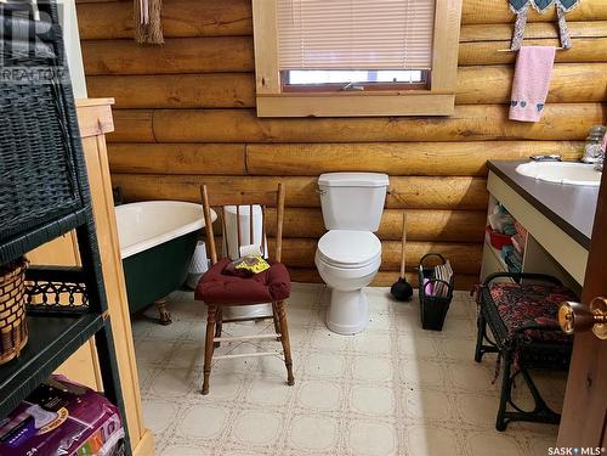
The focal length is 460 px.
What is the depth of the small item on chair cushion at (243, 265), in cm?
236.9
